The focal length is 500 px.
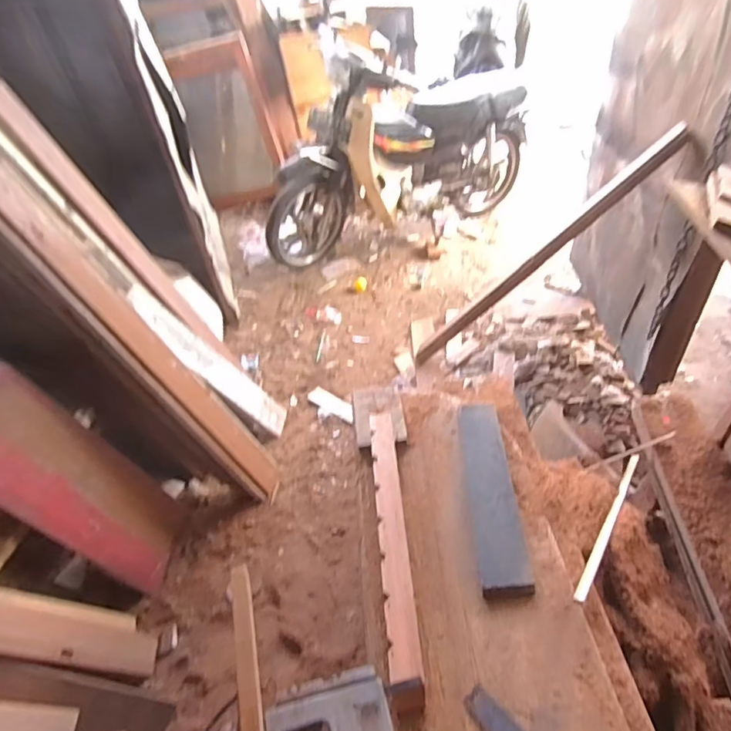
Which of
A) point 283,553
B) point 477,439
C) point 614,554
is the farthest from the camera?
point 283,553

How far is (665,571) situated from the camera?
929 millimetres

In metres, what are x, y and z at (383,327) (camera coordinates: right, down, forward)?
(0.122, -0.183, 2.737)

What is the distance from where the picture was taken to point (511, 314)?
9.169 ft

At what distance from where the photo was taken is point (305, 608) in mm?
1503

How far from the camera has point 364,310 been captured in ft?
9.446

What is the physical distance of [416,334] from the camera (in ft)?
8.787

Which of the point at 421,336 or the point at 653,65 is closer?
the point at 653,65

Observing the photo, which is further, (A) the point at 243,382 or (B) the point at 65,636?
(A) the point at 243,382

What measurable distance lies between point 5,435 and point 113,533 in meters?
0.388

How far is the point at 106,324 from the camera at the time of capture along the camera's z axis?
1.567 m

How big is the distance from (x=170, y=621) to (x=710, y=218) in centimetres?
176.6

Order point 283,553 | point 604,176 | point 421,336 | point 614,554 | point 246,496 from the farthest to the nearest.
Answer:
point 421,336
point 604,176
point 246,496
point 283,553
point 614,554

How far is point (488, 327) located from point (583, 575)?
1.871 m

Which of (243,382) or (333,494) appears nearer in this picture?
(333,494)

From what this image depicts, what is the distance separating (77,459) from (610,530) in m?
1.434

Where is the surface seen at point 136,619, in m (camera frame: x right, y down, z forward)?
(-0.661, 0.767, 1.555)

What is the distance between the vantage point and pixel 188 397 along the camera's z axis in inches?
68.36

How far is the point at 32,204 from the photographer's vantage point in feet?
4.888

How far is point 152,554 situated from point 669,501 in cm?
152.3

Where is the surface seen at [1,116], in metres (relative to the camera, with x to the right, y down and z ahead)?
(-0.961, -0.656, 1.666)

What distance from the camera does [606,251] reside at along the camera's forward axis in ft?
7.307

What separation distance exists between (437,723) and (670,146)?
5.698ft
